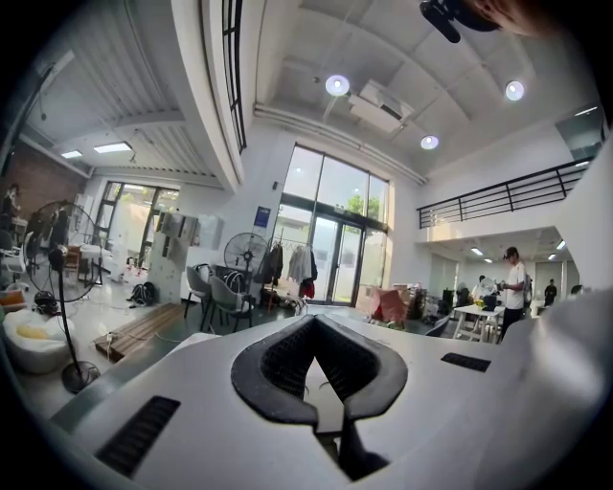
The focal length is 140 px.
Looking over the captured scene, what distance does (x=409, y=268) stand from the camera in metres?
4.399

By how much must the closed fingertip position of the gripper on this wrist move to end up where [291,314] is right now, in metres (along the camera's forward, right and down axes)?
(2.610, -0.409, 1.355)

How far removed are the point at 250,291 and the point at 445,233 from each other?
5755mm

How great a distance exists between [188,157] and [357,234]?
15.193ft

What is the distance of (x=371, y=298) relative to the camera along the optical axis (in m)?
3.204

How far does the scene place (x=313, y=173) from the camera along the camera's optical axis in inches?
154.53

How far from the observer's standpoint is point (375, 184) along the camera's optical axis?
467.5 cm

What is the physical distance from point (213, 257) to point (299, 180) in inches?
112.60

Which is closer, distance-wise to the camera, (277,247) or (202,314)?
(202,314)

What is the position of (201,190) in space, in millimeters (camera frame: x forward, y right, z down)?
(2772, -2547, -1240)

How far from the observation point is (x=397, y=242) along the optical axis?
4.292 meters

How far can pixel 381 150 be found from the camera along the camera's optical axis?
4216mm

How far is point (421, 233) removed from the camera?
4.366 meters

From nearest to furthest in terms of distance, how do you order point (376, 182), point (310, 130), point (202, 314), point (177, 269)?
point (202, 314) < point (177, 269) < point (310, 130) < point (376, 182)

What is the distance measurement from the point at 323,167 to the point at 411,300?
184.00 inches

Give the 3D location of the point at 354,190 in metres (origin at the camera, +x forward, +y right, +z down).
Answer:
(4.363, 1.375, -1.707)

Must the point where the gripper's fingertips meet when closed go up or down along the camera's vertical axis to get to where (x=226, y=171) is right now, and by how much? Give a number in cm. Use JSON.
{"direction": "up", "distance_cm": 136.0}

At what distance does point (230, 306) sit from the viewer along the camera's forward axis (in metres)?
1.388

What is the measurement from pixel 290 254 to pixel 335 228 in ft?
4.906

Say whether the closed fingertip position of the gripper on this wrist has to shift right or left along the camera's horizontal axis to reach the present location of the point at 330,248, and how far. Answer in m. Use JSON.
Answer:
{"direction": "right", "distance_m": 0.527}

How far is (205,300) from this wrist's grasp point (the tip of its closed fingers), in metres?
2.124

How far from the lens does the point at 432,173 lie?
4.030m

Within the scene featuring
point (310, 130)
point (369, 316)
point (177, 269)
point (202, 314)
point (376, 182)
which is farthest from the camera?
point (376, 182)

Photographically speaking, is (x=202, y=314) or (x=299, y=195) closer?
(x=202, y=314)

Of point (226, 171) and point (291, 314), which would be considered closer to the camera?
point (226, 171)

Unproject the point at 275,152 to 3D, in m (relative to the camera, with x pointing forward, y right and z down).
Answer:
(3.409, -0.963, -2.438)

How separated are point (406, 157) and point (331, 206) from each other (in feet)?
13.217
